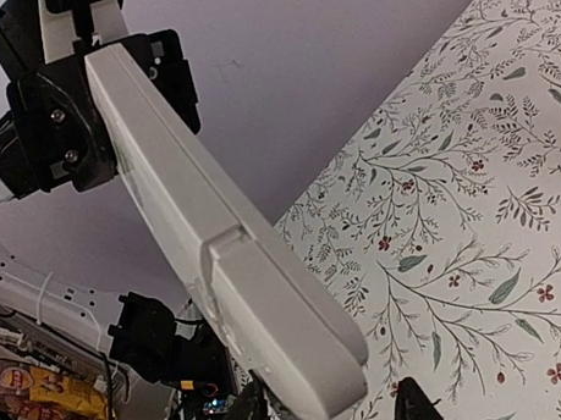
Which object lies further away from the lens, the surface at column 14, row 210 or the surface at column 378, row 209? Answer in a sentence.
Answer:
Comparing how far the surface at column 14, row 210 and the surface at column 378, row 209 are from the camera, the farther is the surface at column 14, row 210.
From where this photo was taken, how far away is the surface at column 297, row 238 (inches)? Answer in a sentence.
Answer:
From the viewpoint of this photo, the surface at column 297, row 238 is 23 inches away.
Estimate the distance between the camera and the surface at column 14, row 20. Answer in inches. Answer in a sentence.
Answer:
From the viewpoint of this photo, the surface at column 14, row 20 is 9 inches away.
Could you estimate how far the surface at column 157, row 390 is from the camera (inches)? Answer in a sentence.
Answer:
The z-distance from the camera to the surface at column 157, row 390 is 25 inches.
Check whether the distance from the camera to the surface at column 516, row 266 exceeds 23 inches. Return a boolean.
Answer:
false
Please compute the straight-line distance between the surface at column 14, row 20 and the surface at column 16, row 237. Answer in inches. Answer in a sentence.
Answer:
Between the surface at column 14, row 20 and the surface at column 16, row 237, the distance is 19 inches.
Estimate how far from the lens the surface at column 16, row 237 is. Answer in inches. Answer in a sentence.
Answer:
Measured from the camera, the surface at column 16, row 237 is 24 inches away.
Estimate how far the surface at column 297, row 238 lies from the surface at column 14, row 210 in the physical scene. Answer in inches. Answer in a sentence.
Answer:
The real-world distance between the surface at column 14, row 210 and the surface at column 297, row 238 is approximately 18 inches.
